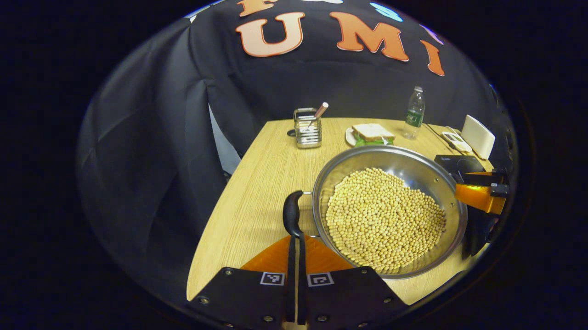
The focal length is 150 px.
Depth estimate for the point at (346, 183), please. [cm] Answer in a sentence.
It's roughly 23.4 centimetres from the lens.
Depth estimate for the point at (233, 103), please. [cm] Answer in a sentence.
It's roughly 58.5 centimetres from the lens.
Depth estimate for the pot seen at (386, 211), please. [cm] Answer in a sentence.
It's roughly 18.9 centimetres from the lens.
